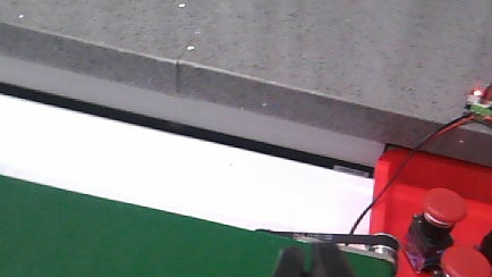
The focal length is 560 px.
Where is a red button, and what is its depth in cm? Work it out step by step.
Pixel: (446, 207)
Edges: (424, 207), (466, 207)
Apparent size = 466 - 424 = 42 px
True size ≈ 3.5 cm
Distance from the camera = focal length · true size / apparent size = 560 · 3.5 / 42 = 46.7 cm
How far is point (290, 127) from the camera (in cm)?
57.5
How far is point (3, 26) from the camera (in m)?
0.55
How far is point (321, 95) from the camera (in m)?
0.53
